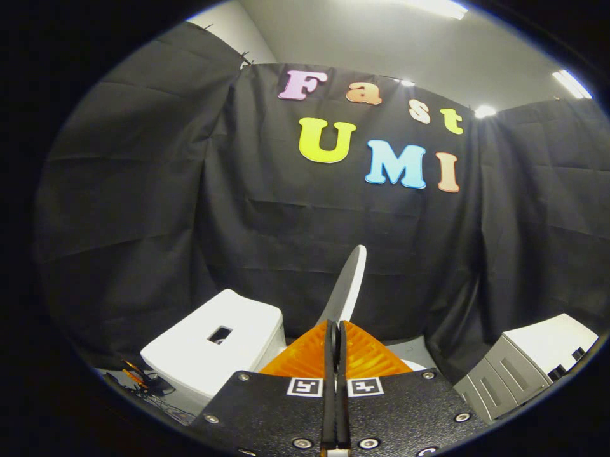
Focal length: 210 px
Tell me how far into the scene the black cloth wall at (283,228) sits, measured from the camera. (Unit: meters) 1.105 meters
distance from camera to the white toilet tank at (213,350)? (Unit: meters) 0.298 meters
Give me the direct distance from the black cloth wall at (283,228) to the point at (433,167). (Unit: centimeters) 101.3 centimeters
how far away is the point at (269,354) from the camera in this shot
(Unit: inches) 13.9 inches
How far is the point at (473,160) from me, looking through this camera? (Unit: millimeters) 1025 millimeters
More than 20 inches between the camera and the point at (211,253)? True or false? true
